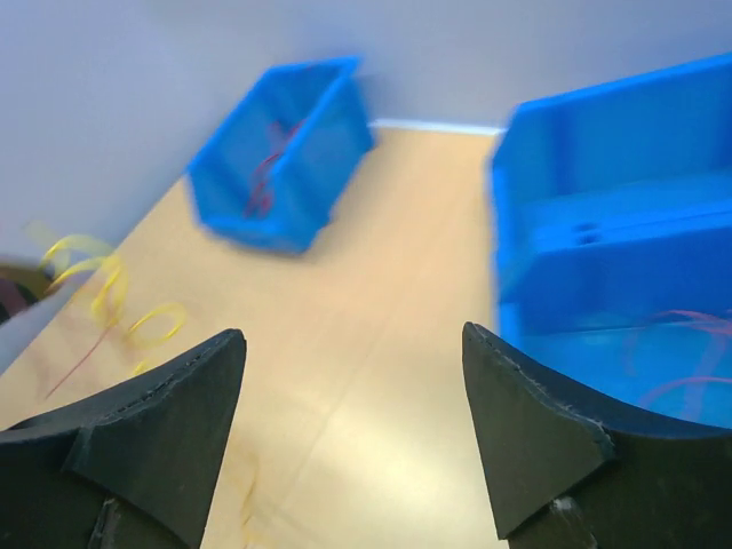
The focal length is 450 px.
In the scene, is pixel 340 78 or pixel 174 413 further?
pixel 340 78

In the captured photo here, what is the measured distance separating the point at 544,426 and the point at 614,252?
0.827ft

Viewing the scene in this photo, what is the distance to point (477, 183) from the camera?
0.51 meters

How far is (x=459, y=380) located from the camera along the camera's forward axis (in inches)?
15.08

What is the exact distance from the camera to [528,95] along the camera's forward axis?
1.589ft

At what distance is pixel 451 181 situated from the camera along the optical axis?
0.53 m

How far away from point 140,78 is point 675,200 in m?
0.77

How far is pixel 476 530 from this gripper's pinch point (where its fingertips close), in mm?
243

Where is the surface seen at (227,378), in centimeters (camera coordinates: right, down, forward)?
(-4.1, 2.9, 13.0)

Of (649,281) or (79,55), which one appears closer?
(649,281)

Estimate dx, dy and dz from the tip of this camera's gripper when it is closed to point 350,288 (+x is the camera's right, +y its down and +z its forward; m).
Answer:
(-0.014, -0.007, 0.337)

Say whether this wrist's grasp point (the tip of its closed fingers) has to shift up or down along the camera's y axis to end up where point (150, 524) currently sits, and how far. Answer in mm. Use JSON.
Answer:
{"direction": "down", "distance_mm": 28}

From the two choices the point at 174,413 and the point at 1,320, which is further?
the point at 1,320

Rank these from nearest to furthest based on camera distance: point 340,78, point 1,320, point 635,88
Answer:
point 1,320, point 635,88, point 340,78

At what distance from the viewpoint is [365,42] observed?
545mm

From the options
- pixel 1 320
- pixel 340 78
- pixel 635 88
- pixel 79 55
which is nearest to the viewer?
pixel 1 320

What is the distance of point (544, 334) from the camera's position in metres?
0.37

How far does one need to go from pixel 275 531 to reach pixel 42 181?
60.8 cm

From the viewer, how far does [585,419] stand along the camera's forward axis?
0.237 ft

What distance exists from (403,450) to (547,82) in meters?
0.39

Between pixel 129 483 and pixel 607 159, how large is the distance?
0.45 m

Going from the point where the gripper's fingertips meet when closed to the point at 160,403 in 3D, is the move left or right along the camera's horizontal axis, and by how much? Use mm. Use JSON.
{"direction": "left", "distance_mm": 36}

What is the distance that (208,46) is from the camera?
0.71m

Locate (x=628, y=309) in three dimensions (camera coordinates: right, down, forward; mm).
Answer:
(196, 24, 339)

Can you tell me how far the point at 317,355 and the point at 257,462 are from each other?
11.2 centimetres

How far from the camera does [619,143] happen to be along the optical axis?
398 mm

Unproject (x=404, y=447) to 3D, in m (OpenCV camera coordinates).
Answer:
(0.029, 0.138, 0.366)
